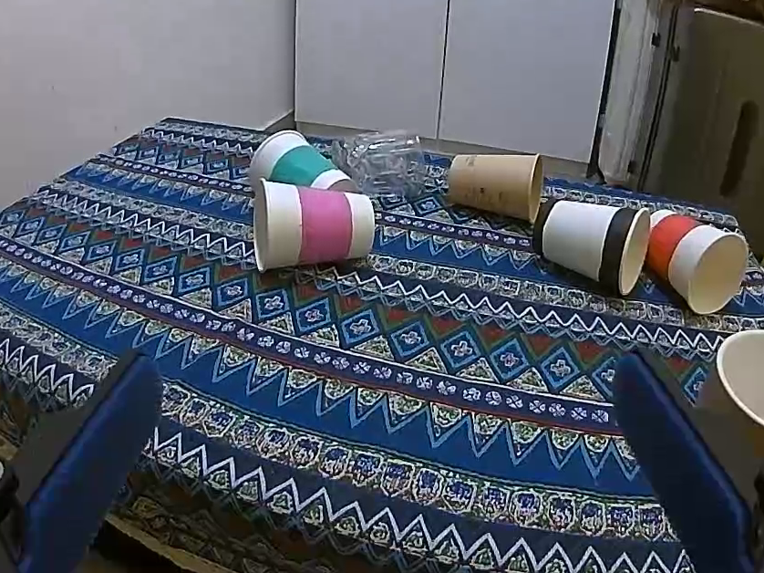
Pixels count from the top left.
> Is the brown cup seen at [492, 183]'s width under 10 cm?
yes
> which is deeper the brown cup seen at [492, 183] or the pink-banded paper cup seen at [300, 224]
the brown cup
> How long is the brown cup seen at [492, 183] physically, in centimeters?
9.4 cm
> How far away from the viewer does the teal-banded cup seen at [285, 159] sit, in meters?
0.526 m
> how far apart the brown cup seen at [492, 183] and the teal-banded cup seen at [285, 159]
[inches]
7.9 in
